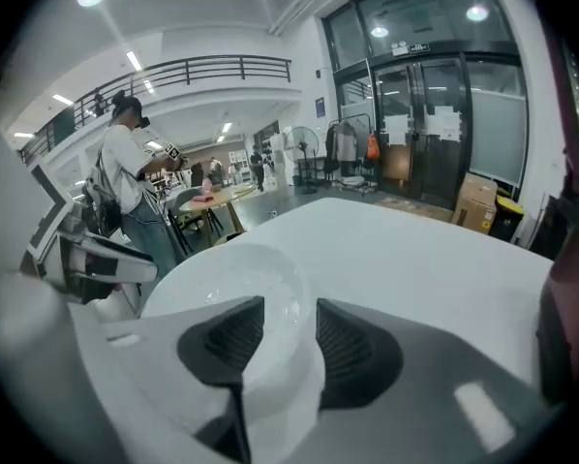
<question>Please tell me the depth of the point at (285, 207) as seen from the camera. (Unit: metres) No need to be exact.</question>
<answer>That's 2.63 metres.</answer>
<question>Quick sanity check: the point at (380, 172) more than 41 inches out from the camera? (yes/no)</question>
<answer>yes</answer>
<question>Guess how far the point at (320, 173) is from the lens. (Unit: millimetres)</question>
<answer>The camera is 3524 millimetres from the point at (320, 173).</answer>
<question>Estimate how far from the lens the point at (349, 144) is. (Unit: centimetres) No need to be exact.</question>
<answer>That's 257 centimetres.</answer>
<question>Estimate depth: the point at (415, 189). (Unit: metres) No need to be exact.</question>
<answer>It's 2.07 metres away.</answer>
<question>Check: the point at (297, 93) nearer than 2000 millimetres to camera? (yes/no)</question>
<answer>no</answer>
